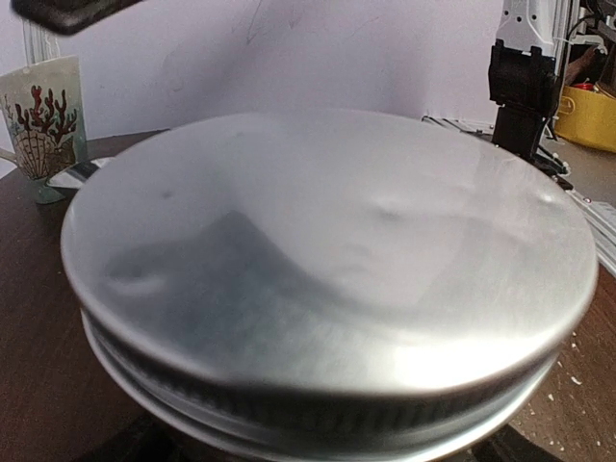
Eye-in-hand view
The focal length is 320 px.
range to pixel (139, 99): 48.1 cm
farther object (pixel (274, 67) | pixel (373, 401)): Pixel (274, 67)
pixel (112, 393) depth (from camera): 11.0 cm
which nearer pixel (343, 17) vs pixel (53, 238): Pixel (53, 238)
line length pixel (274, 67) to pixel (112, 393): 51.8 cm
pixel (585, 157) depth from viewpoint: 46.6 cm
